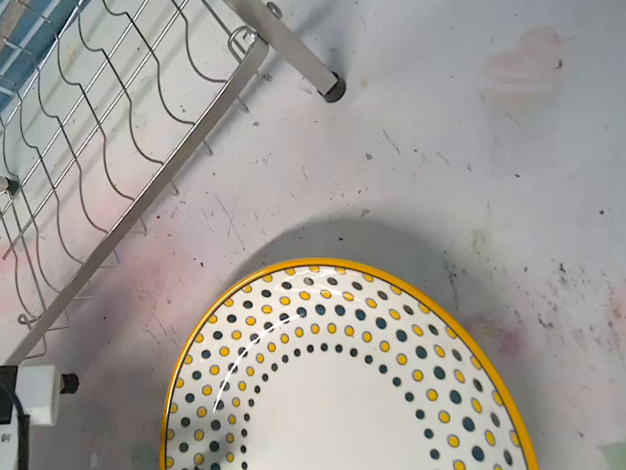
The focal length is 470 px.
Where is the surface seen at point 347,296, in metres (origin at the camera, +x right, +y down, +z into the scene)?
(0.017, 0.032, 0.267)

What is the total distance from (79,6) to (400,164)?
1.347ft

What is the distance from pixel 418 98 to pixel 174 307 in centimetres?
21.6

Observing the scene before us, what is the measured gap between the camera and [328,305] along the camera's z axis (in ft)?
0.901

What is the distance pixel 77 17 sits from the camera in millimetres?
485

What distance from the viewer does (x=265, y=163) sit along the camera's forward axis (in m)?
0.332

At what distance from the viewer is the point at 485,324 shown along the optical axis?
255 millimetres

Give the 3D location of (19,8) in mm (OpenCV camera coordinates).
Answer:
(-266, -192, 387)

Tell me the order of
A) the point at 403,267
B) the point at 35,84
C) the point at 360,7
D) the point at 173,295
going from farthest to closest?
the point at 35,84 > the point at 173,295 > the point at 360,7 > the point at 403,267

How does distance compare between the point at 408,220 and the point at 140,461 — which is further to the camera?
the point at 140,461

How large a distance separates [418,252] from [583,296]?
7.5 centimetres

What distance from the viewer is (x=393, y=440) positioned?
26.2 centimetres

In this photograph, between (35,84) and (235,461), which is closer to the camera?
(235,461)

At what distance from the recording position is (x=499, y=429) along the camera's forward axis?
228 millimetres

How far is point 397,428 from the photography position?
0.263 m

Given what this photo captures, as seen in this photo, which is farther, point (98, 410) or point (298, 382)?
point (98, 410)

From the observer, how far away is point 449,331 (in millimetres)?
235

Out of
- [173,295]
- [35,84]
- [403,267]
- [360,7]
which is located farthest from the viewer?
[35,84]

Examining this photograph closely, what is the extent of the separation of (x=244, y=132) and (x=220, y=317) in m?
0.134

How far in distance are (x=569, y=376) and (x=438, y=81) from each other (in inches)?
6.18

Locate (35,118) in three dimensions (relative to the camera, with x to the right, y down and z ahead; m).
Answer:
(-0.315, -0.123, 0.487)

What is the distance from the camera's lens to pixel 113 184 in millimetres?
398

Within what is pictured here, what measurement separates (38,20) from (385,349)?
0.505 meters
